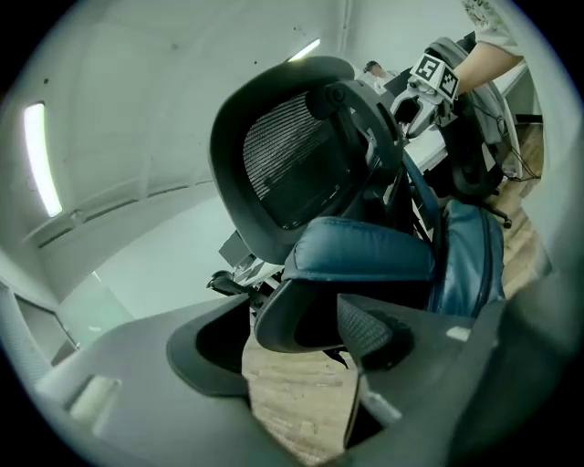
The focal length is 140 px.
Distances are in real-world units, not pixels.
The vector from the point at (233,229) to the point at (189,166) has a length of 1.90 meters.
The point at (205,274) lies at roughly 2.23 meters from the camera.
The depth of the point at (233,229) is 3.24 meters.
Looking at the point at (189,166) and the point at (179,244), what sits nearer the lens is the point at (179,244).
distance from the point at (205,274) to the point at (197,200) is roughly 1.90 meters
